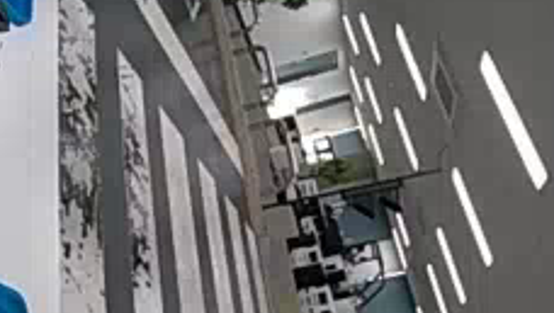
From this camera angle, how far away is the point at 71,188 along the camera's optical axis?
2.29m

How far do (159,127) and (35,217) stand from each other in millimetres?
3420

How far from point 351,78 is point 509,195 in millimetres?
3581

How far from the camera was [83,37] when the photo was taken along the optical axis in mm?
2907

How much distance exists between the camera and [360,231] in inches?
371.79

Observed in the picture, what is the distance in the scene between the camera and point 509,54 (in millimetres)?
4575

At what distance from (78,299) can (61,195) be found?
455 mm

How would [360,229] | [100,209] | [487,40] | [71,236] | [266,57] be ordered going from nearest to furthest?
[71,236] → [100,209] → [487,40] → [266,57] → [360,229]

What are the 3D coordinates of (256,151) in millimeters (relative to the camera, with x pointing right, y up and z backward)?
(-342, 69, -8116)

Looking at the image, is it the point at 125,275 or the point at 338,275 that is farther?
the point at 338,275

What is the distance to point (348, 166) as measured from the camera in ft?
27.83

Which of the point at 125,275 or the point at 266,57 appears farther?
the point at 266,57

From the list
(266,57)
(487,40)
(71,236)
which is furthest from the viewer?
(266,57)

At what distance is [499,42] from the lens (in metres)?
4.70

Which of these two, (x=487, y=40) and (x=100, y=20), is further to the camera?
(x=487, y=40)

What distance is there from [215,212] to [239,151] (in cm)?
261.9

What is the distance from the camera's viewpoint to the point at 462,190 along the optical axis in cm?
693.7

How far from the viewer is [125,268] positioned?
266.1 centimetres

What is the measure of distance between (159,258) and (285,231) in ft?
14.37

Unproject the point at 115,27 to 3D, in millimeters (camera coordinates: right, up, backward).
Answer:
(-1110, 885, -3527)

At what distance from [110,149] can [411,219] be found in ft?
24.34

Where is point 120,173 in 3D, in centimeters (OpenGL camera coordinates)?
(-89.8, -9.7, -292.5)

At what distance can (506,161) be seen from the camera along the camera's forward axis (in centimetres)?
523.6
